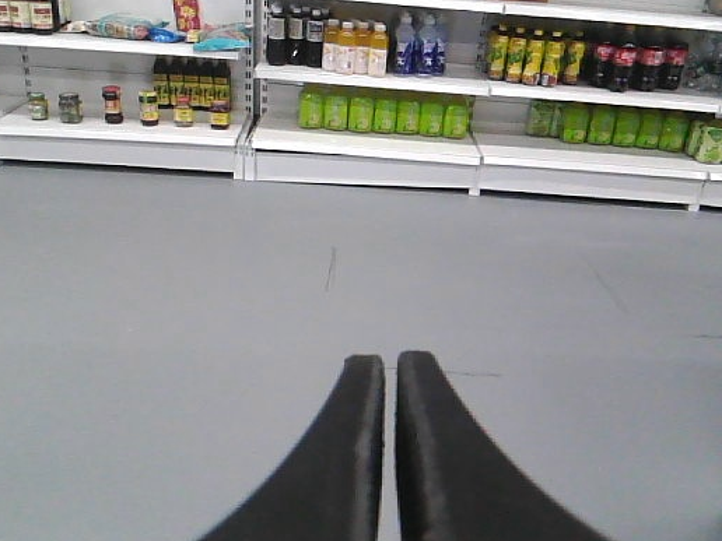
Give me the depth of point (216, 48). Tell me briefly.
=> Roughly 253 cm from the viewpoint.
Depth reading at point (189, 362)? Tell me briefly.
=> Approximately 167 cm.
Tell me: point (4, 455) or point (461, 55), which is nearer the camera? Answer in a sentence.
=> That's point (4, 455).
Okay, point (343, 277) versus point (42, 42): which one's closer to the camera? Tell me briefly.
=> Point (343, 277), it seems.
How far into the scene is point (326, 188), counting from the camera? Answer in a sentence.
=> It's about 268 cm away.
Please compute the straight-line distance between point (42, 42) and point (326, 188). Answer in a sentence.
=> It comes to 113 cm.
